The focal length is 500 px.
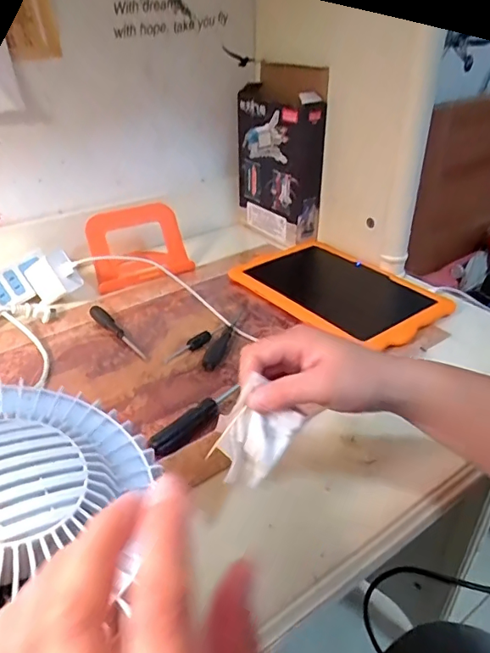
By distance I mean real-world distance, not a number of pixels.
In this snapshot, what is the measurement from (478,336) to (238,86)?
0.524 metres

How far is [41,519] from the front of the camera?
0.218 meters

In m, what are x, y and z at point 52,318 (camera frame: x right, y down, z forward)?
(-0.247, -0.010, 0.638)

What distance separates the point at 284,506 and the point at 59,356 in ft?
1.024

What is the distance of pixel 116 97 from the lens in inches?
27.80

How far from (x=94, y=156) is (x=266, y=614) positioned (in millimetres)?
633

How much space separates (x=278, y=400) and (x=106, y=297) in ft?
1.403

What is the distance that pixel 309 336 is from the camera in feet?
1.154

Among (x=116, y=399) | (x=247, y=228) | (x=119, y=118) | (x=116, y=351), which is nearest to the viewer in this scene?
(x=116, y=399)

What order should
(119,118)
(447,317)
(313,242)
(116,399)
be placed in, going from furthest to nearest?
(313,242) > (119,118) > (447,317) > (116,399)

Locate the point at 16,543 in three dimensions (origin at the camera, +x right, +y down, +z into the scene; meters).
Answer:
(-0.095, 0.090, 0.207)

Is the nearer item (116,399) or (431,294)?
(116,399)

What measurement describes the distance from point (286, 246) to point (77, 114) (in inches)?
14.63

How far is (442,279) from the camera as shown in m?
1.311

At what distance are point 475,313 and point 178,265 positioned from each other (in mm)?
421

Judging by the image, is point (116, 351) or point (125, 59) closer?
point (116, 351)

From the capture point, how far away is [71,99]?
0.664m

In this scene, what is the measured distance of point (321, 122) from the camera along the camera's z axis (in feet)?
2.377

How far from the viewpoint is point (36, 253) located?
689 millimetres

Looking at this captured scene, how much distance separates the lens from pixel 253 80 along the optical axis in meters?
0.797

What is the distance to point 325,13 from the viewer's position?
0.664m

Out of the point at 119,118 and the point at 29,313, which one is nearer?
the point at 29,313

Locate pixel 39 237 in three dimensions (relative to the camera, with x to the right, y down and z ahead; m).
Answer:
(-0.290, -0.125, 0.703)
